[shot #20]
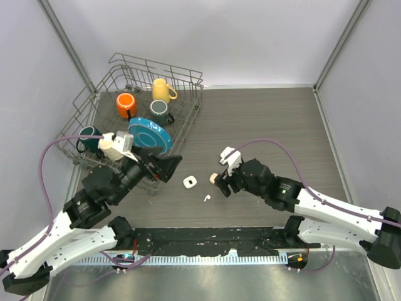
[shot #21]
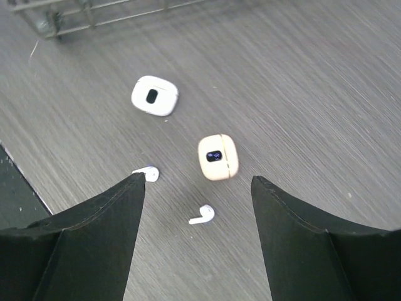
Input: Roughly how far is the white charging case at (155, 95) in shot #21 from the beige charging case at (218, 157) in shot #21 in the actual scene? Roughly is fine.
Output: about 4 inches
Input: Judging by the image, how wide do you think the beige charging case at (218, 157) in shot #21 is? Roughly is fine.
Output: about 2 inches
